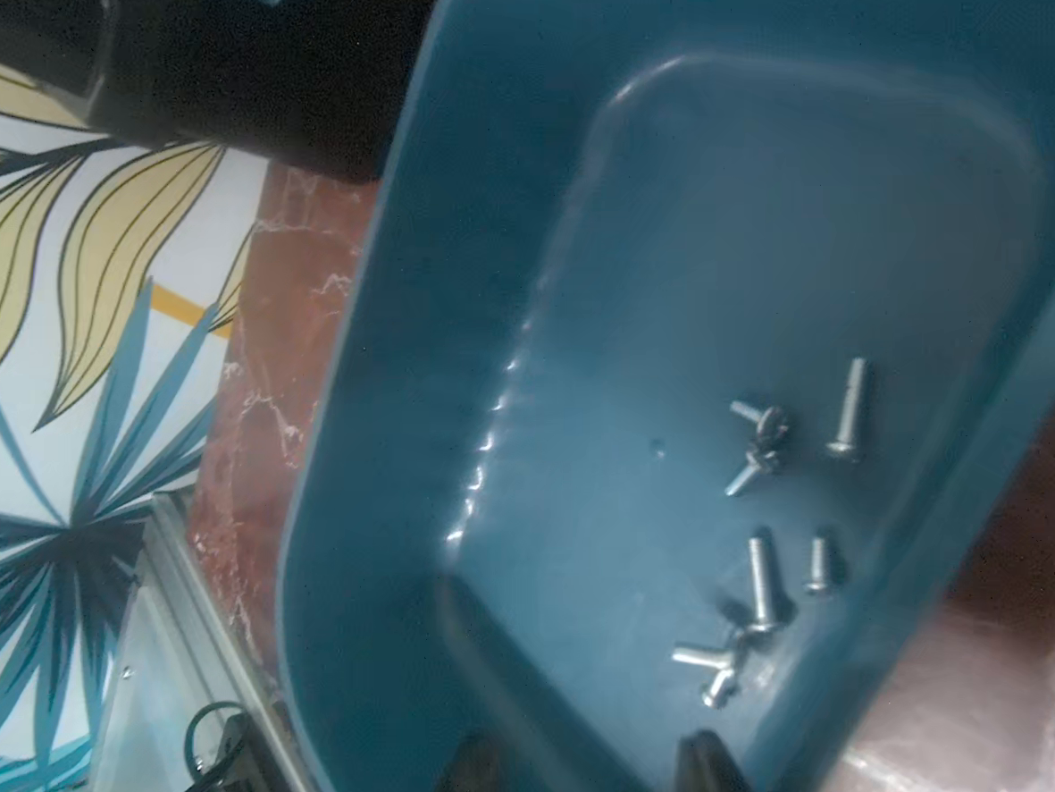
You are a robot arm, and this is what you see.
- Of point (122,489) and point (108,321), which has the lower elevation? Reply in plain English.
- Of point (122,489) and point (108,321), point (122,489) is lower.
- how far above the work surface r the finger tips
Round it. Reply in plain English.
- The fingertips are 9cm off the work surface.
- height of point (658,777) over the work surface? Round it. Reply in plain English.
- Measured up from the work surface, point (658,777) is at 0cm.
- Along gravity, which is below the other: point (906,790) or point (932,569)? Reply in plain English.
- The one that's lower is point (906,790).
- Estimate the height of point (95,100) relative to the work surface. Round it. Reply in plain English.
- Relative to the work surface, the height of point (95,100) is 11cm.
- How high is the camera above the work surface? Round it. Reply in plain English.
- The lens's height over the work surface is 16cm.
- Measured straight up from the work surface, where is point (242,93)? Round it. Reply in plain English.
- Point (242,93) is 7cm above the work surface.
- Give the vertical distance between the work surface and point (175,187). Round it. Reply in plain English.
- Point (175,187) is 3cm above the work surface.
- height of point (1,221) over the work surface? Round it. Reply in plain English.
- Relative to the work surface, the height of point (1,221) is 11cm.
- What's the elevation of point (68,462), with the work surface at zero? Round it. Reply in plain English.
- Relative to the work surface, the height of point (68,462) is 6cm.
